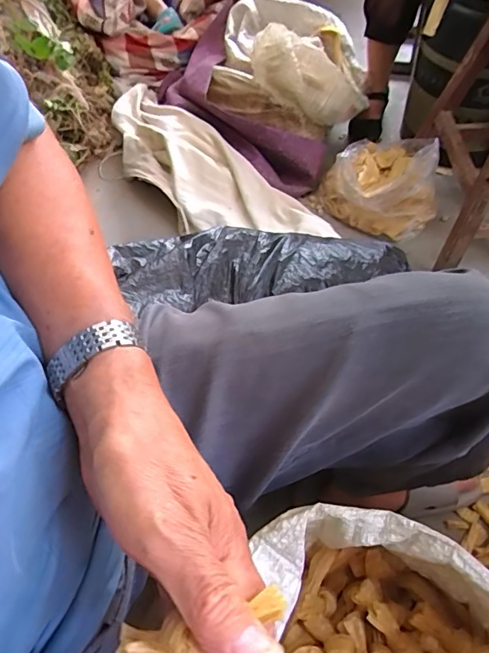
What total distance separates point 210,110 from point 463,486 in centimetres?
94.8

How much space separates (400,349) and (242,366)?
0.113m

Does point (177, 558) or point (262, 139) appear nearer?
point (177, 558)

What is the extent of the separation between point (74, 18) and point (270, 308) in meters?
1.419

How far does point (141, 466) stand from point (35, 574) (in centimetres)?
8.7

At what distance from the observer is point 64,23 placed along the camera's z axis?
4.413ft

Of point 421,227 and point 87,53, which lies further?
point 87,53

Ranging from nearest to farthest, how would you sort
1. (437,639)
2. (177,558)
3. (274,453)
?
(177,558), (274,453), (437,639)

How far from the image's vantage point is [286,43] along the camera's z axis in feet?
3.448

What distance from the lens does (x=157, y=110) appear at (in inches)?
47.37

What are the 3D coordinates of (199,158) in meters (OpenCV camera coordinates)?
(-0.102, -0.380, 1.050)

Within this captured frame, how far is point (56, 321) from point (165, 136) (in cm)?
91.3

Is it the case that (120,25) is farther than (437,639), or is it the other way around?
(120,25)

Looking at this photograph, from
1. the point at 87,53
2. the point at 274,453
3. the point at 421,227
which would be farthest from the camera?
the point at 87,53

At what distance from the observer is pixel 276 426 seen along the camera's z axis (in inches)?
13.43

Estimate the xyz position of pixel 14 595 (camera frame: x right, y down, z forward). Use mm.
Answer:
(-106, 124, 215)

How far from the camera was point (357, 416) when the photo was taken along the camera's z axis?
0.341 meters

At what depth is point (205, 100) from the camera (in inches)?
44.07

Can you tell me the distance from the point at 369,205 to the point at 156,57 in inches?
33.27

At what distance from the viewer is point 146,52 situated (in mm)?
1376

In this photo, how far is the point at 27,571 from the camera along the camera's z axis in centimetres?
22.1

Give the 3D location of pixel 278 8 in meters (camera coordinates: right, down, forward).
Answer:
(0.092, -0.863, 1.263)

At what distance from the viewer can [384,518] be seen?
357 mm
